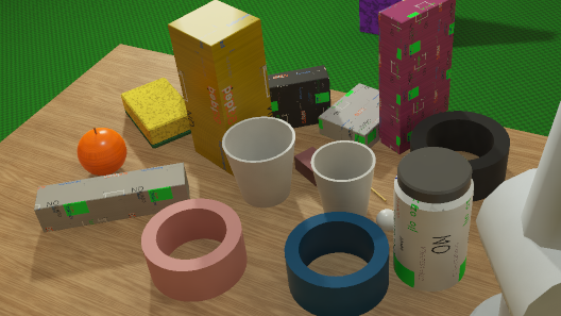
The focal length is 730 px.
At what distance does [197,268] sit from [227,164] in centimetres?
20.2

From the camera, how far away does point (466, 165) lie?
2.228ft

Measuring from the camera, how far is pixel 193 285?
744mm

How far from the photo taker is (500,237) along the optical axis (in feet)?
1.865

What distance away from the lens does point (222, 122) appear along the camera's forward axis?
860 millimetres

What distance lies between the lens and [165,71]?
1.116m

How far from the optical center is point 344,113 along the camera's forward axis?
3.089 feet

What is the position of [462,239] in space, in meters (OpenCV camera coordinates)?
(0.174, 0.078, 0.703)

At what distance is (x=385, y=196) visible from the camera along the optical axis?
0.857 m

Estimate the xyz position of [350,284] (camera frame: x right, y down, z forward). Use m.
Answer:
(0.066, 0.120, 0.697)

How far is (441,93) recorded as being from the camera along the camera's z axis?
90.2 cm

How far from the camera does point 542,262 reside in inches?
20.61

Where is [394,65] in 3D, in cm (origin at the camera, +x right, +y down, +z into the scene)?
(12.9, -10.4, 83.9)
